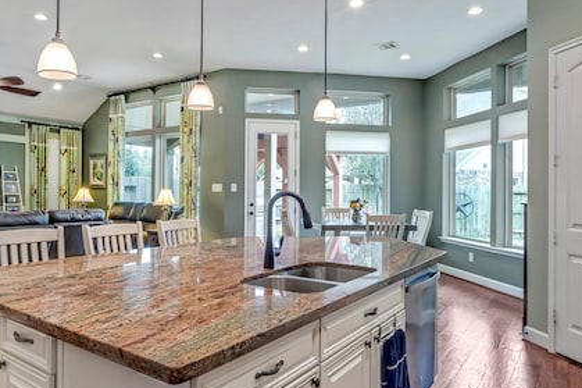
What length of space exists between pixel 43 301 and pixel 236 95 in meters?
5.45

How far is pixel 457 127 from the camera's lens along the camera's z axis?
6460mm

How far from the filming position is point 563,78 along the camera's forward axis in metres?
3.39

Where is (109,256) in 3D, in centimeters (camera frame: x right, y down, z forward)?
(-98, 34, 229)

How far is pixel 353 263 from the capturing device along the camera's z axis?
2.28 metres

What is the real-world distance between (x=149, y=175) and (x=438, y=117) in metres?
5.14

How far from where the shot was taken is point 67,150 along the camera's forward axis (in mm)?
8795

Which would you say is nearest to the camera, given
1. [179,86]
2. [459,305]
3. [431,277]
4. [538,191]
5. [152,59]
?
[431,277]

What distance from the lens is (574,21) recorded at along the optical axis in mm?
3307

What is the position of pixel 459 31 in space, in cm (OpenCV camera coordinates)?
(189, -185, 510)

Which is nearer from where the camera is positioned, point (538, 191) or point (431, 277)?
point (431, 277)

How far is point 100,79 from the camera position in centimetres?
737

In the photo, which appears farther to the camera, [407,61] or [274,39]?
[407,61]

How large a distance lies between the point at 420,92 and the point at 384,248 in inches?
198

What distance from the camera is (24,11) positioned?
14.2 feet

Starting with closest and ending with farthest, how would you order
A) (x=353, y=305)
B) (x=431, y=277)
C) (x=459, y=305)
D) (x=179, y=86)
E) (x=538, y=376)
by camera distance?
(x=353, y=305)
(x=431, y=277)
(x=538, y=376)
(x=459, y=305)
(x=179, y=86)

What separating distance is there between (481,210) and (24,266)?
5.60 m

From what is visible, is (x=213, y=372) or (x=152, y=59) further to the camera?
(x=152, y=59)

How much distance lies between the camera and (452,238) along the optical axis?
21.6 ft

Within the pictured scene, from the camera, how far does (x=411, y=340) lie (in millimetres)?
2284

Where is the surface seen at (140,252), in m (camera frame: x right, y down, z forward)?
(-0.86, 0.33, 2.45)

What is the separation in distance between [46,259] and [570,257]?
11.5 ft

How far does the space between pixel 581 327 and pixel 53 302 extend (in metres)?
3.42
